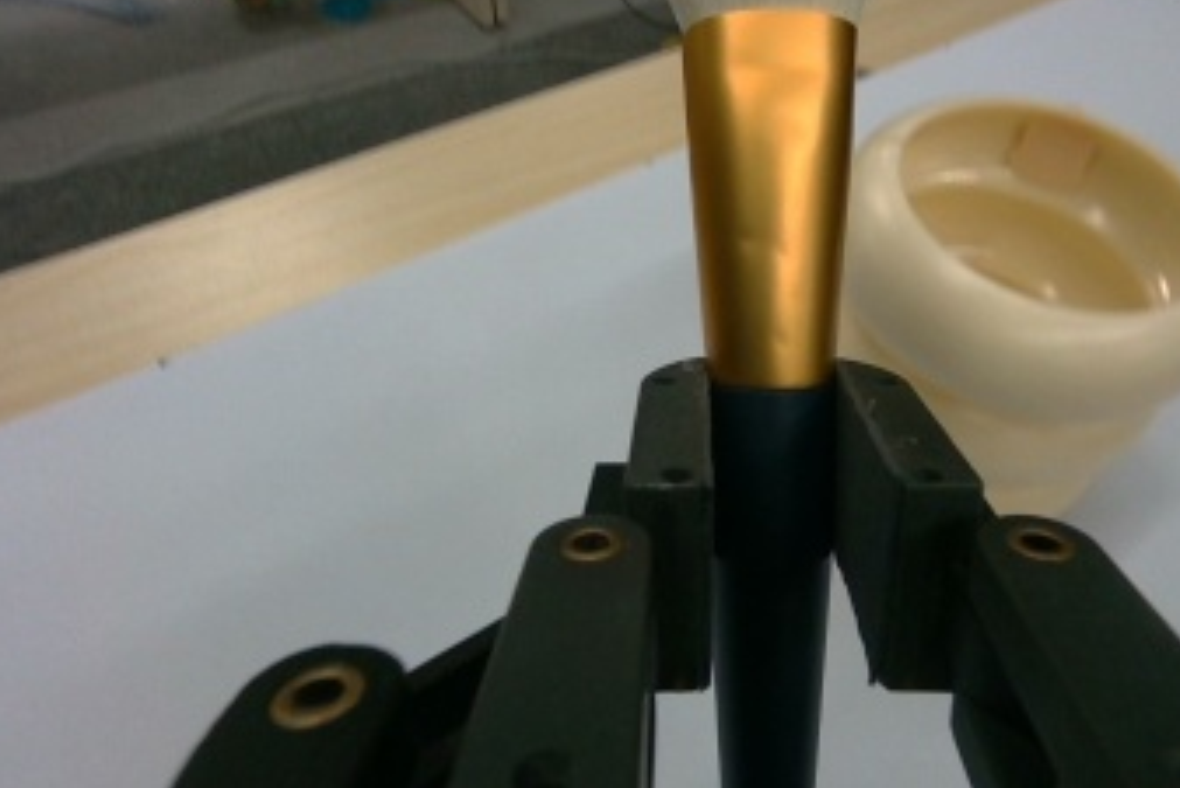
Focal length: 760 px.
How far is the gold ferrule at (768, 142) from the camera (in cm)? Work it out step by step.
Real size: about 4.2 cm
Endpoints: (768, 12), (768, 386)
Size in pixels = 386 - 12 = 374 px
Distance = focal length * real size / size in pixels = 760 * 4.2 / 374 = 8.5 cm
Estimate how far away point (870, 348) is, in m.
0.195
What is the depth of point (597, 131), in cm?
38.5
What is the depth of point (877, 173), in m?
0.191
